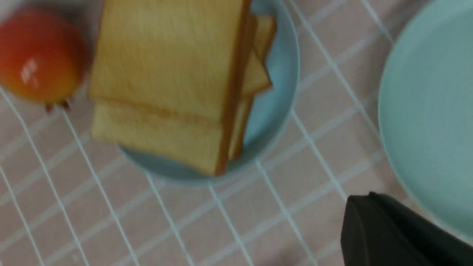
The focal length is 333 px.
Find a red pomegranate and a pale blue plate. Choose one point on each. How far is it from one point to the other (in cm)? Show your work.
Red pomegranate: pixel (40, 59), depth ~ 27.1 cm
Pale blue plate: pixel (277, 92), depth ~ 29.2 cm
Difference across the image ~ 19.5 cm
Depth difference = 29.2 - 27.1 = 2.1 cm
Straight-line distance = sqrt(difference across the image**2 + depth difference**2) = sqrt(19.5**2 + 2.1**2) = 19.6 cm
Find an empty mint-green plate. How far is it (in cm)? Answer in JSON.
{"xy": [428, 110], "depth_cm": 27.8}
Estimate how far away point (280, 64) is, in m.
0.293
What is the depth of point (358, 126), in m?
0.289
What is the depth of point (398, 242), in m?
0.089
